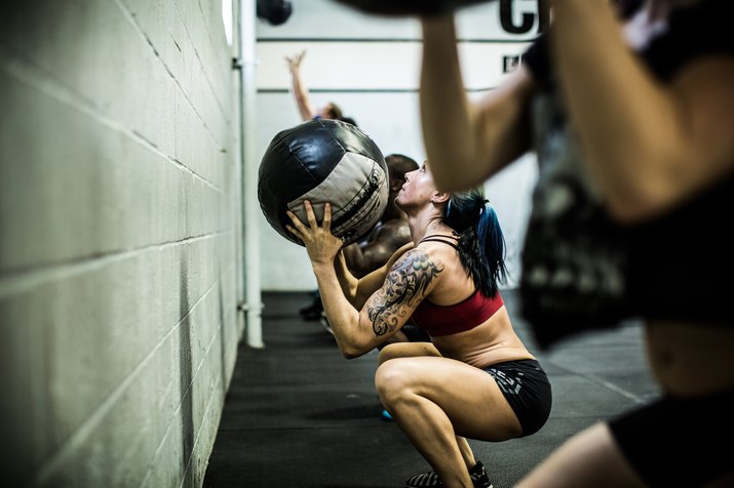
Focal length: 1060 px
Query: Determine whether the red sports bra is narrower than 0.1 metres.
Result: No.
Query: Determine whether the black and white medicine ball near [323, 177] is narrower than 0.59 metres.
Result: Yes.
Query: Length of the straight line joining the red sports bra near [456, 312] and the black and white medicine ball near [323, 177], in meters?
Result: 0.56 metres.
